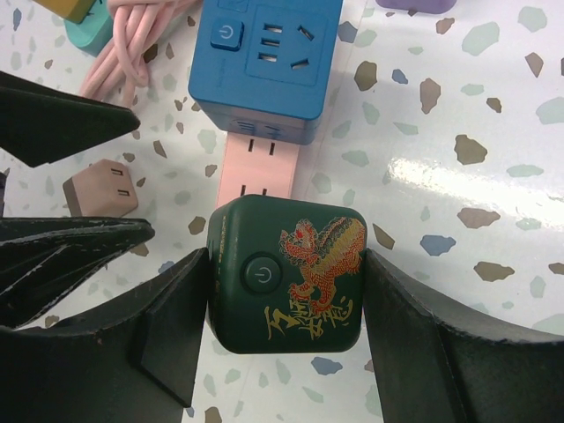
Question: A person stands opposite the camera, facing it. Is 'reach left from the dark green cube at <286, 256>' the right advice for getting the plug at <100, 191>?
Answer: No.

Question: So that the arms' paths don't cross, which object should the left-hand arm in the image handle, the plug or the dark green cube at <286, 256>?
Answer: The plug.

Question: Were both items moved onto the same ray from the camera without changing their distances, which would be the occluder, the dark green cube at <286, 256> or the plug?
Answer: The dark green cube.

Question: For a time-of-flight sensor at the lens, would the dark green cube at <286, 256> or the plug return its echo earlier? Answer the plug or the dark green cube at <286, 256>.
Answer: The dark green cube.

